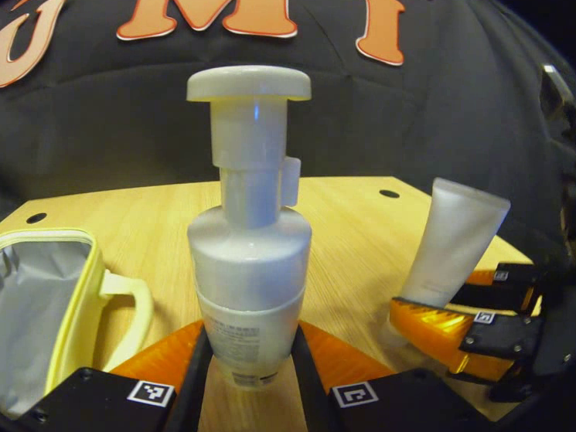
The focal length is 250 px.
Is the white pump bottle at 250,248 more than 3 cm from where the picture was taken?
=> yes
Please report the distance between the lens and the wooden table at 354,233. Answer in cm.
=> 42 cm
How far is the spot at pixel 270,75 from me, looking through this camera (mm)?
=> 63 mm
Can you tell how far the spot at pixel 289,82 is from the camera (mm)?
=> 66 mm
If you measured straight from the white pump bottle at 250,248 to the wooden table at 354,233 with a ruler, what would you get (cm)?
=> 36 cm
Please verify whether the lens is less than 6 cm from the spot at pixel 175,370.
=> no
